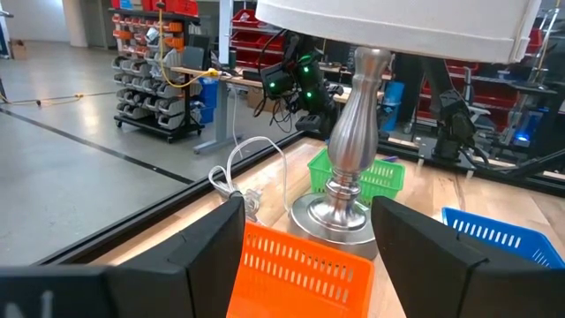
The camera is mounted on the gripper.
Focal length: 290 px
fingers to the green tray at (375, 185) forward along the approach axis ... 0.305 meters
the orange tray at (303, 279) from gripper fingertips ... 0.213 meters
sideways alignment to the green tray at (375, 185) ... Right by 0.129 meters
